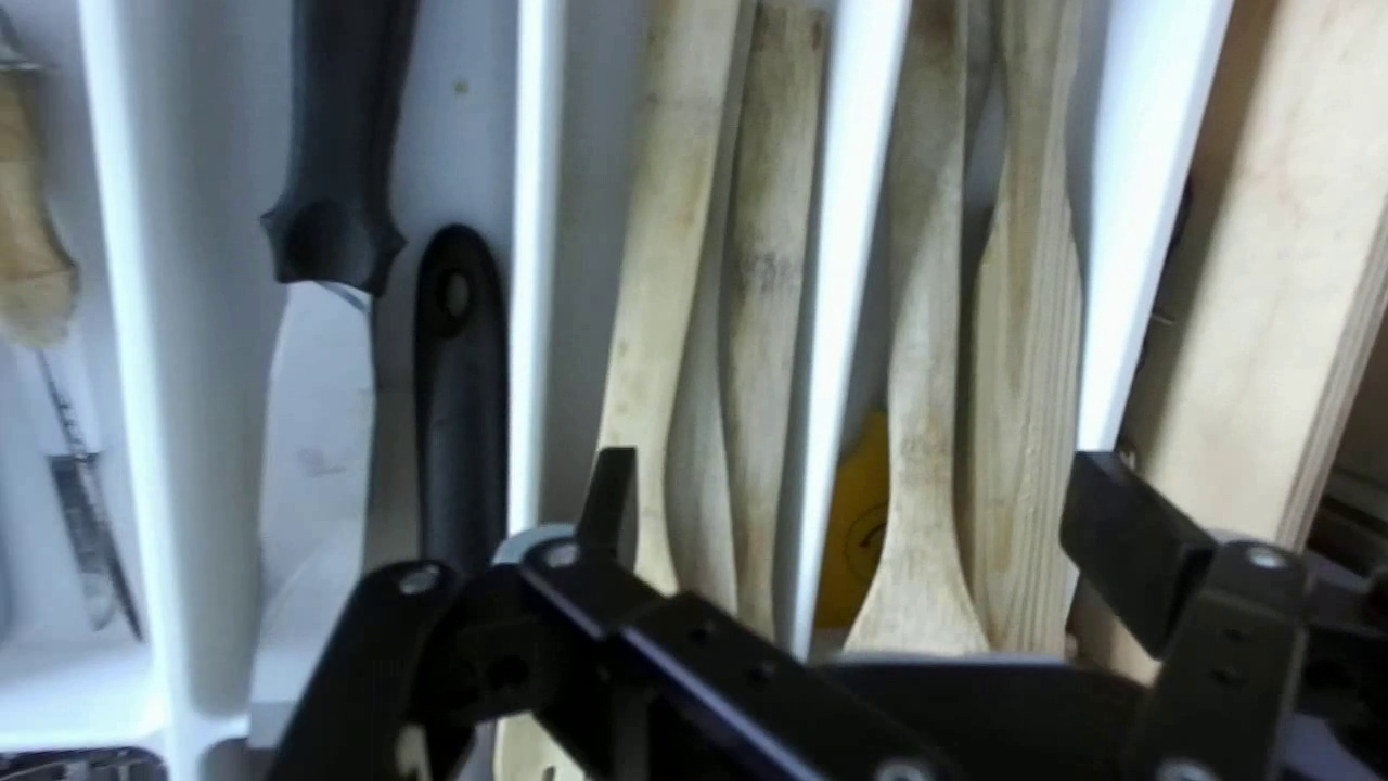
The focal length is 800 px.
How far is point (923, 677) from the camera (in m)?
0.093
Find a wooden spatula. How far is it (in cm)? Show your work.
Location: (1028, 305)
Edges: (975, 323), (1079, 328)
Apparent size = √((1079 − 975)² + (328 − 323)²) = 104 px
Real size ≈ 3.4 cm
Depth = focal length × real size / apparent size = 800 × 3.4 / 104 = 26.2 cm
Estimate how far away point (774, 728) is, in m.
0.075
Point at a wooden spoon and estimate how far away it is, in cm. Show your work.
Location: (778, 137)
Edges: (729, 316), (797, 322)
Apparent size = √((797 − 729)² + (322 − 316)²) = 68 px
Real size ≈ 2.1 cm
Depth = focal length × real size / apparent size = 800 × 2.1 / 68 = 24.7 cm
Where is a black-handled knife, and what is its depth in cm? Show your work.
Location: (460, 305)
Edges: (417, 401), (507, 400)
Apparent size = √((507 − 417)² + (401 − 400)²) = 90 px
Real size ≈ 2.6 cm
Depth = focal length × real size / apparent size = 800 × 2.6 / 90 = 23.1 cm
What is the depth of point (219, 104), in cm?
20.8
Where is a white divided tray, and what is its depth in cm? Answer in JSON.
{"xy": [523, 79], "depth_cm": 20.3}
